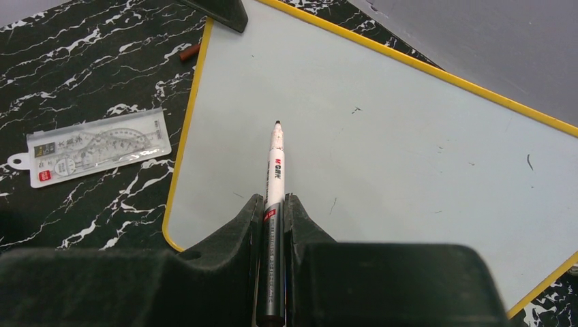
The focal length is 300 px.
estimated 3D distance, point (490, 242) to point (395, 195): 9 cm
estimated 3D distance, point (315, 131) to point (208, 166): 11 cm
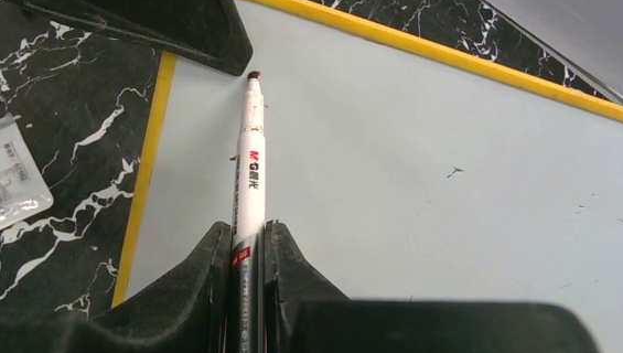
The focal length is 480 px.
estimated 3D distance, point (182, 325) to point (258, 29): 14 cm
estimated 3D distance, point (40, 30) to point (594, 111): 40 cm
